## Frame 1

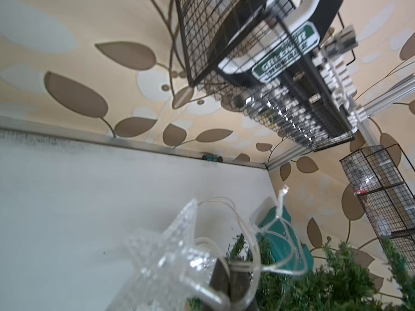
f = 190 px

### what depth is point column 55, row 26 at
About 28.2 centimeters.

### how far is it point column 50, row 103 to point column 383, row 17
About 65.3 centimeters.

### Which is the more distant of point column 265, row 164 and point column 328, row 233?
Point column 265, row 164.

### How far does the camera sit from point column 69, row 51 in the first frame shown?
About 31.2 centimeters.

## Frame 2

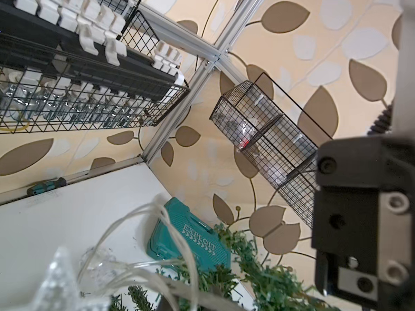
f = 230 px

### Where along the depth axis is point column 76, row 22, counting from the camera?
About 17.9 centimeters.

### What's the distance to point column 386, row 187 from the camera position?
About 8.8 centimeters.

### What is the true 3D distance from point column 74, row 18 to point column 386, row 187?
About 22.1 centimeters.

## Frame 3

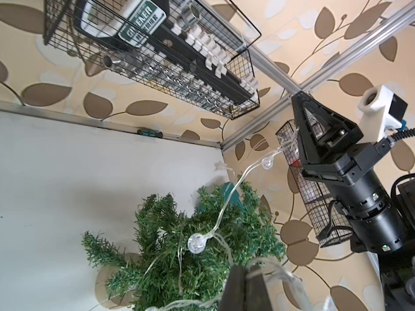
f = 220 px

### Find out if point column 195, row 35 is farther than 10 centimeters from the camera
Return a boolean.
True

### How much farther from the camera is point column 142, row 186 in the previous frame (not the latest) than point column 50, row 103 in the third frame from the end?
34.8 centimeters.

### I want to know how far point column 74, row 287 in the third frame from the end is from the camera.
About 32.7 centimeters.

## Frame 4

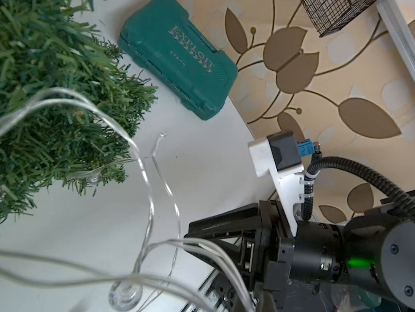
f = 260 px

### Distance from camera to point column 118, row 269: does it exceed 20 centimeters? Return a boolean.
True

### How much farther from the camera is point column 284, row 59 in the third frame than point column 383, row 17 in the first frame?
30.3 centimeters.

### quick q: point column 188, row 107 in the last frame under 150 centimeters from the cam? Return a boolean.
True

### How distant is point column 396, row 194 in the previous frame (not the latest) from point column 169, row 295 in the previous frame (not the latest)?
About 34.9 centimeters.

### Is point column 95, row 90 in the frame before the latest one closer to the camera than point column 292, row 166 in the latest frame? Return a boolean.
False

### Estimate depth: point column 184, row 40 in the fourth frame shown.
About 61.0 centimeters.

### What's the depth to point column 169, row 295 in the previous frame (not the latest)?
About 35.5 centimeters.

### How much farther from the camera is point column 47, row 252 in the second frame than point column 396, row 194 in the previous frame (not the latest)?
18.1 centimeters.

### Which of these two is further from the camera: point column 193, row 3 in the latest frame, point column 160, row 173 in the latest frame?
Point column 193, row 3 in the latest frame.

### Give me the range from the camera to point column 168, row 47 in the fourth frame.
About 57.3 centimeters.

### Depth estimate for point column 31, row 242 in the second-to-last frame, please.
About 48.0 centimeters.

